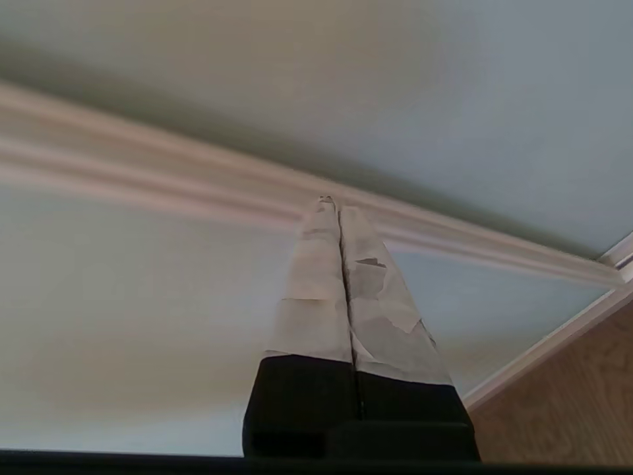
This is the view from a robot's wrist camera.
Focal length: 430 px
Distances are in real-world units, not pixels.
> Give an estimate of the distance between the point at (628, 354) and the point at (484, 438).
About 28.4 cm
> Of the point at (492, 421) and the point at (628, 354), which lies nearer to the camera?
The point at (628, 354)
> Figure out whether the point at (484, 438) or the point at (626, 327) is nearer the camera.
The point at (626, 327)
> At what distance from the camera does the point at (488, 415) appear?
About 79.8 cm
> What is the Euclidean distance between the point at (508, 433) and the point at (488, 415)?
About 4.2 cm
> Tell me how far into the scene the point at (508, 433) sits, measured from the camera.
About 77.0 cm
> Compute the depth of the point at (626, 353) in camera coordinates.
About 67.4 cm
